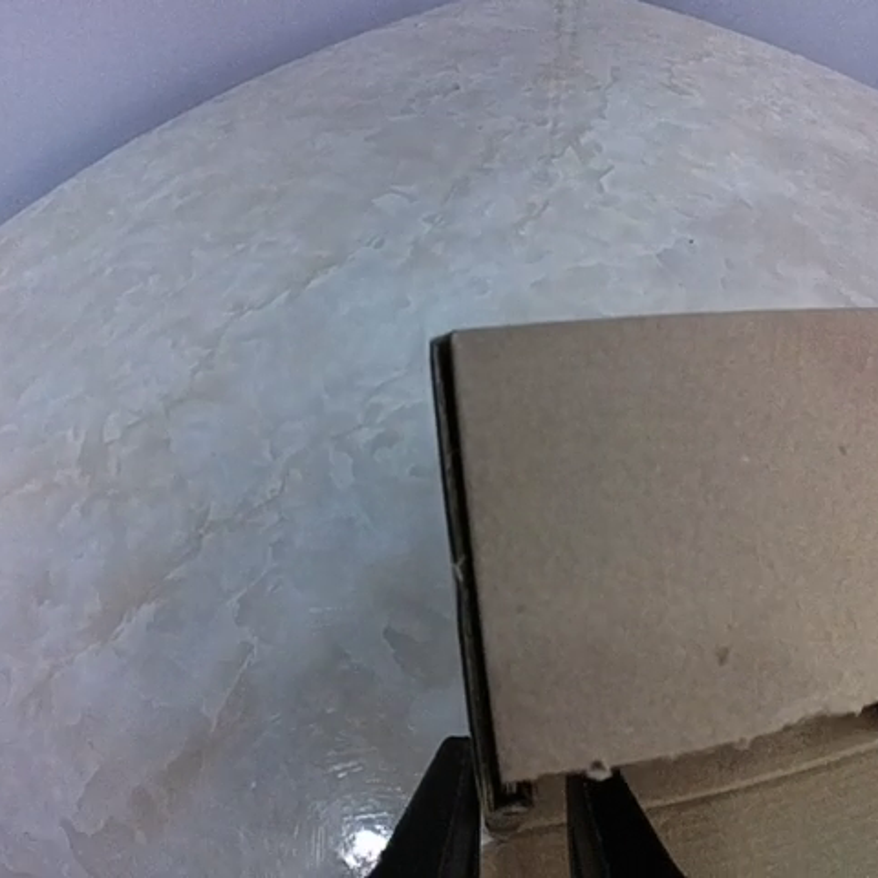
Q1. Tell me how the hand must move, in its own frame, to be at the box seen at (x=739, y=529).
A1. Right: 2.5 centimeters, up: 4.7 centimeters and back: 0.4 centimeters

